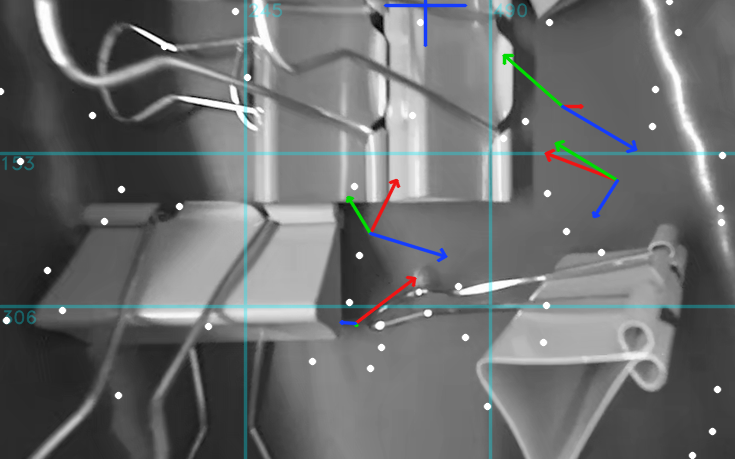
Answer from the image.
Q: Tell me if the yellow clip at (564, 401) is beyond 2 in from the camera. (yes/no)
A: yes
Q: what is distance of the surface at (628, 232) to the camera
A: Around 4.7 in.
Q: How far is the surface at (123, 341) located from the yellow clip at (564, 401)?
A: I'd say 3.5 in.
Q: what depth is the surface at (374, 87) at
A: The surface at (374, 87) sits about 4.5 in away.
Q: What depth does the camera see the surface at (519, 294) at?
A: It's 4.9 in away.
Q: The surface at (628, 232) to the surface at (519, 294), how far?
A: Roughly 1.1 in.
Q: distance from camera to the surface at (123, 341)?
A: Its depth is about 5.0 in.
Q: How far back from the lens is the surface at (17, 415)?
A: Approximately 4.7 in.
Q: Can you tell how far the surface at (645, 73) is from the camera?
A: Its depth is about 4.7 in.
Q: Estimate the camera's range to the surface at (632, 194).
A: 4.7 in from the camera.
